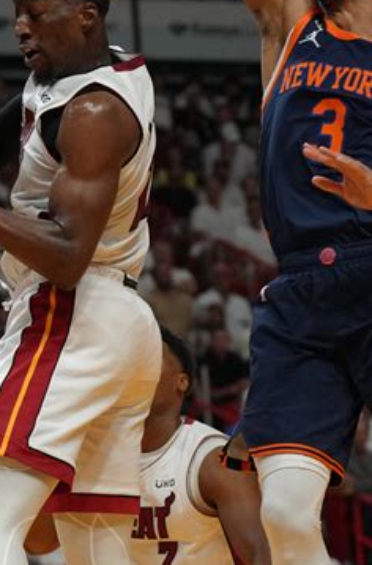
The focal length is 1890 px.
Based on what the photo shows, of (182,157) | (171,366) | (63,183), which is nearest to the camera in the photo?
(63,183)

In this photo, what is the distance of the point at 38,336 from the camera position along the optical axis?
5876 mm

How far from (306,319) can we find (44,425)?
0.93m

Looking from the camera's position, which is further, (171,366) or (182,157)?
(182,157)

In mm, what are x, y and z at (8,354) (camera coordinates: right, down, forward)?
(-555, 224, 5900)

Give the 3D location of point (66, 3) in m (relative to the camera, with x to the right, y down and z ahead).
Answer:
(-0.38, -0.89, 6.07)

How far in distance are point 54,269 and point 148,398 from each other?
667mm

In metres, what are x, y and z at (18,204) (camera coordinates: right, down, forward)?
(-0.54, -0.25, 6.09)

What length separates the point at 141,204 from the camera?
6.18 m

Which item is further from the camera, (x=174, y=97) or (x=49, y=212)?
(x=174, y=97)

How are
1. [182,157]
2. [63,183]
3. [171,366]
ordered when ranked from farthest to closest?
[182,157], [171,366], [63,183]

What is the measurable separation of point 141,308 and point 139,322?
8 centimetres

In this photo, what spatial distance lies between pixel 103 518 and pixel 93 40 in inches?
60.7

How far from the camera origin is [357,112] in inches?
241

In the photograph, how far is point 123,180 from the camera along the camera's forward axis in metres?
6.04

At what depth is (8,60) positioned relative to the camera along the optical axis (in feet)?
75.4

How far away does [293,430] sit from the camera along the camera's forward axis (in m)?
5.97

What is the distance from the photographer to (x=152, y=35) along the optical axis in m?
23.7

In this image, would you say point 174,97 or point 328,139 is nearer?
point 328,139

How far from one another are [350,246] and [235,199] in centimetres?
1545

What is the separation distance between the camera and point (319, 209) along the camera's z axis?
20.0 ft

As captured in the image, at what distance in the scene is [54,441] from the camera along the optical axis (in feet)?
18.8

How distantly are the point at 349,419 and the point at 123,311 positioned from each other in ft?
2.64
